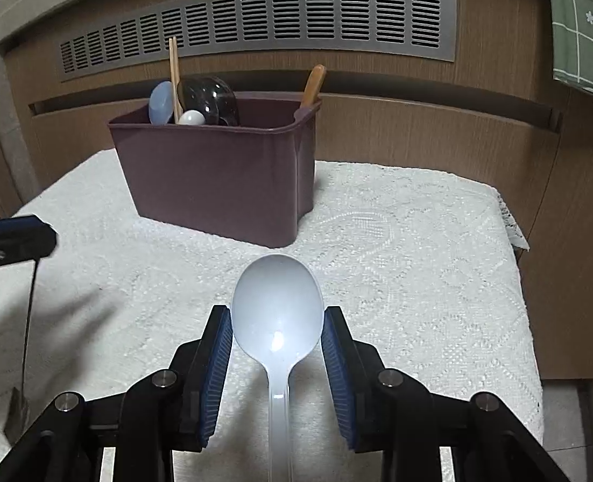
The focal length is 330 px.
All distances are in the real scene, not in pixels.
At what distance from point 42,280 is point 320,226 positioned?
10.54 inches

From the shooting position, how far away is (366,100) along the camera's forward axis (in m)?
0.341

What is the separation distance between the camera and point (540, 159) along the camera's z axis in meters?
0.312

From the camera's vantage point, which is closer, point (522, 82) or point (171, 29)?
point (522, 82)

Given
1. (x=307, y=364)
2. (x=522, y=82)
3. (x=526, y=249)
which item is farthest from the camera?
(x=526, y=249)

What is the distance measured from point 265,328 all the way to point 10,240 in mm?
135

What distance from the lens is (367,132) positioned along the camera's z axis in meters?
0.364

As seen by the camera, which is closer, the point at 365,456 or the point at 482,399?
the point at 482,399

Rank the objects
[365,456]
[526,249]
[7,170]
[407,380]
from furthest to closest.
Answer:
[7,170]
[526,249]
[365,456]
[407,380]

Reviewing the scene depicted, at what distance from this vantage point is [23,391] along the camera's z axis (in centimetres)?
15.4

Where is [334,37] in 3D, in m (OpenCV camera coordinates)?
(0.044, -0.216, 0.305)

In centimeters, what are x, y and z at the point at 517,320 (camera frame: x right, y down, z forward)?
(16.2, 5.9, 19.8)

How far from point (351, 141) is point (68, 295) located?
33.9 centimetres

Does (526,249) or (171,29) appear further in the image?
(526,249)

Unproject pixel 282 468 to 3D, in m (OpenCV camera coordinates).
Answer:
(-0.003, 0.072, 0.087)

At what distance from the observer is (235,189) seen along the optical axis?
0.819 feet

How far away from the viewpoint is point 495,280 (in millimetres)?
230

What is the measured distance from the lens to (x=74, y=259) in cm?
26.5

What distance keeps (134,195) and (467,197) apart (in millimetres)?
348

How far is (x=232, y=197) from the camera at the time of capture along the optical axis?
256 mm

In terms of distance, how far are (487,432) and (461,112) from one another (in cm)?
34.8

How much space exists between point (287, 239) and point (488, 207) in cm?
21.7

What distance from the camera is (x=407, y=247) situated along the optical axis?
26.8 cm
